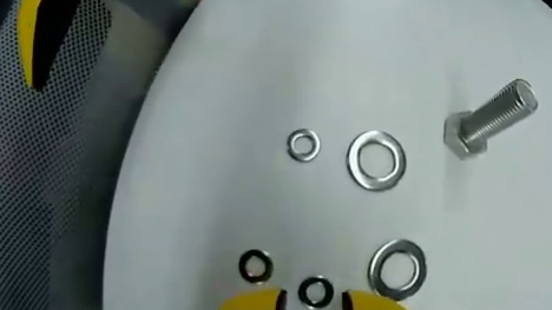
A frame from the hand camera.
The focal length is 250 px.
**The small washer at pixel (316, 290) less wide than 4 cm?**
yes

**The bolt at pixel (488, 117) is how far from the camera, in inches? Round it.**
4 in

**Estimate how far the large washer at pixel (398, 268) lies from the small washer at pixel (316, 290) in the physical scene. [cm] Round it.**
5 cm

